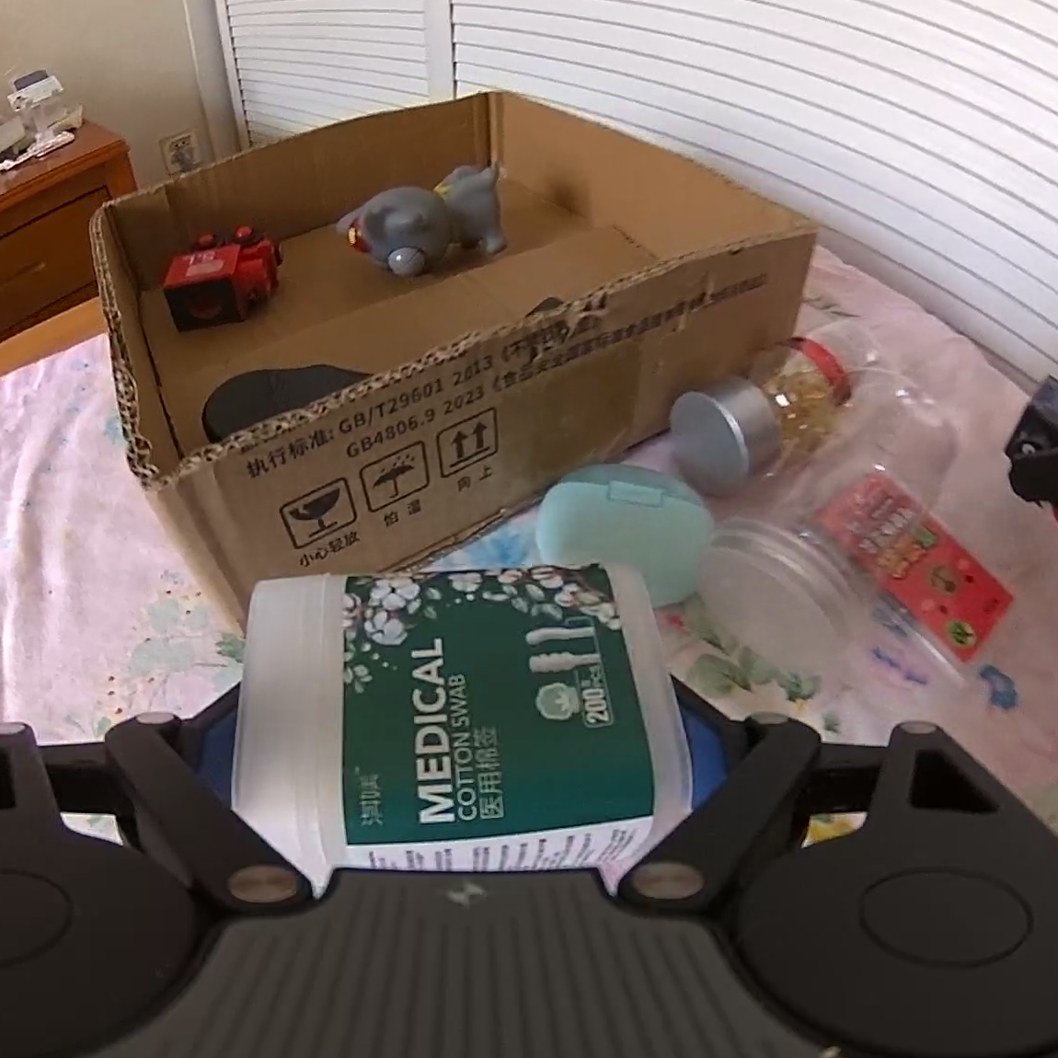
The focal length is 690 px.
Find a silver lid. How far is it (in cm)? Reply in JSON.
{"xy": [726, 431], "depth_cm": 21.5}
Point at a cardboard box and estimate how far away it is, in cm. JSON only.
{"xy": [674, 272], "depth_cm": 19.8}
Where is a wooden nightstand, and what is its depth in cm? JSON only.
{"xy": [5, 260], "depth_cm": 81.1}
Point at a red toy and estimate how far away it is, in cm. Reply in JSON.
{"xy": [220, 281], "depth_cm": 28.6}
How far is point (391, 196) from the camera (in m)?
0.292
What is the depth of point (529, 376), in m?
0.195
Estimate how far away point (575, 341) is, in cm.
19.6
